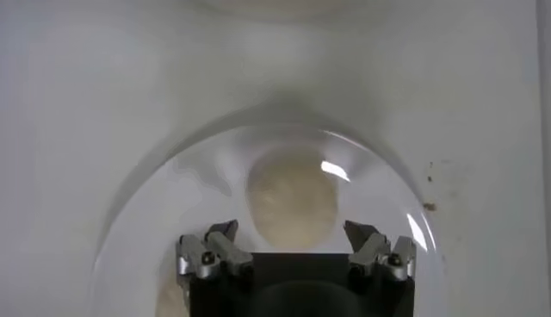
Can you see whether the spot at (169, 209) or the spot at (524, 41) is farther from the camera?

The spot at (524, 41) is farther.

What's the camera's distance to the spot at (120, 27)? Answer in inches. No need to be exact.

It's 10 in away.

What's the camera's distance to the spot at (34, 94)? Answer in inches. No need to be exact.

Roughly 9 in.

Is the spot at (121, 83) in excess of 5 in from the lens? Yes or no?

yes

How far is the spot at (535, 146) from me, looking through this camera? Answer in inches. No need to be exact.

Estimated at 12 in.

